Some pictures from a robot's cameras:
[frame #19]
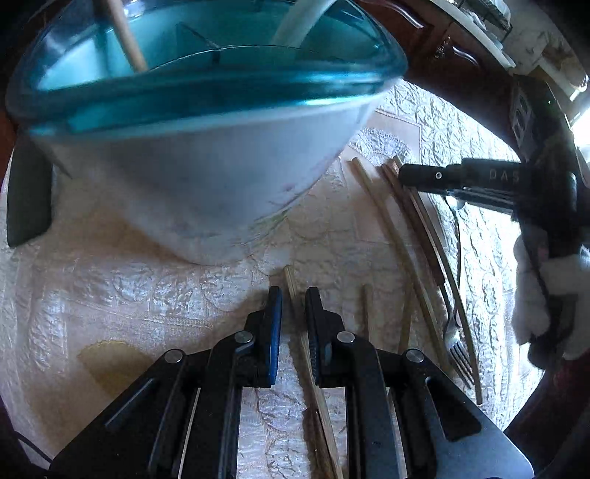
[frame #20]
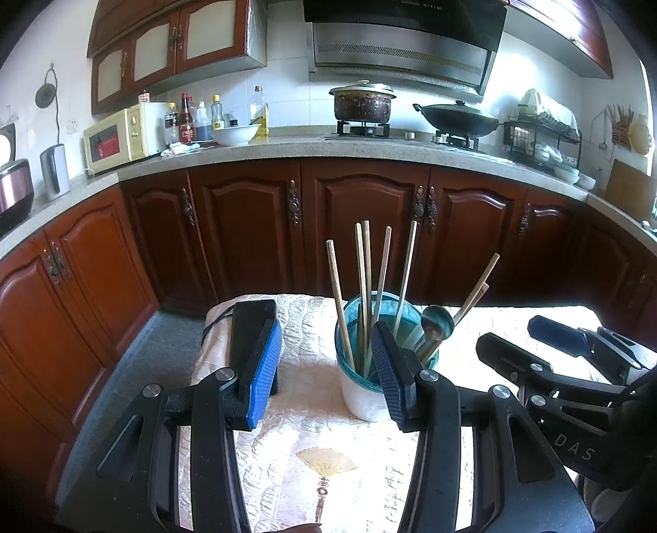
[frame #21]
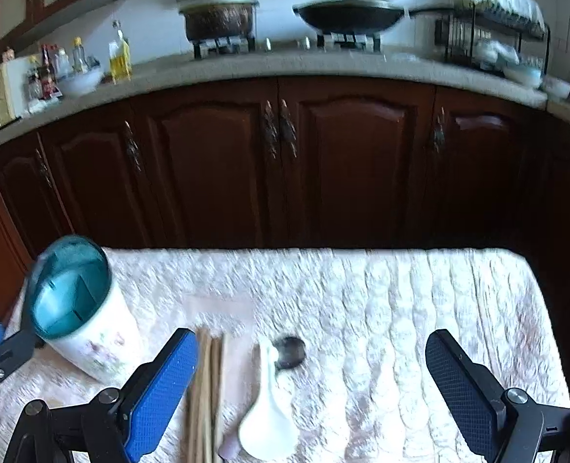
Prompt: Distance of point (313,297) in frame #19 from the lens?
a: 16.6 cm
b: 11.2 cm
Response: b

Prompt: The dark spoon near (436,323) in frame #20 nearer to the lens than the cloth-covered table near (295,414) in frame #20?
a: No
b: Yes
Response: b

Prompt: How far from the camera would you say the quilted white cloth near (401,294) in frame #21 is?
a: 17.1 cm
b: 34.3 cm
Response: b

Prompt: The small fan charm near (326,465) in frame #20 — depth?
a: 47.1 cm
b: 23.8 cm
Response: b

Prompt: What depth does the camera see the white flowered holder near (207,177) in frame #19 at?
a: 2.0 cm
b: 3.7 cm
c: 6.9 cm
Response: b

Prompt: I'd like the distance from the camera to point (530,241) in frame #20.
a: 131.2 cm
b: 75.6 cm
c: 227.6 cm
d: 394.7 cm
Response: b

